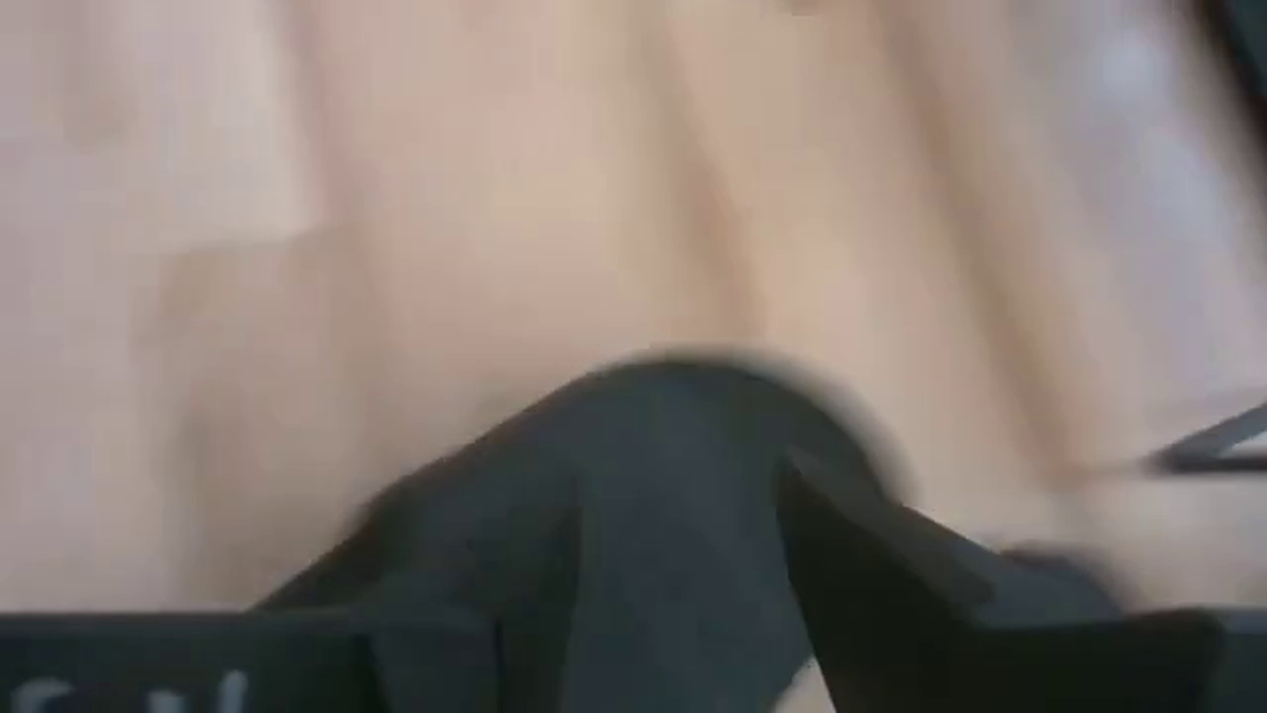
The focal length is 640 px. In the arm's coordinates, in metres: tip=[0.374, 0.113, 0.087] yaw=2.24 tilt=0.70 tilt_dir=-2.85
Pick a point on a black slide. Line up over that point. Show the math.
Black slide: at (674, 405)
Where the gripper would land: (569, 501)
Error right in the picture ≈ 0.021 m
Error up in the picture ≈ 0.024 m
Picture right, in the arm's axes = (cos(yaw), sin(yaw)) = (cos(2.24), sin(2.24)) = (-0.620, 0.784)
Picture up, in the arm's axes = (-sin(yaw), cos(yaw)) = (-0.784, -0.620)
Move = error right × picture right + error up × picture up = 0.021 × (-0.620, 0.784) + 0.024 × (-0.784, -0.620) = (-0.032, 0.002) m
New position = tip + move = (0.374, 0.113) + (-0.032, 0.002) = (0.342, 0.115) m
Length of the move = √((-0.032)² + 0.002²) = 0.032 m
Already lined up (within 0.02 m)? 0.032 ≥ 0.02, so no
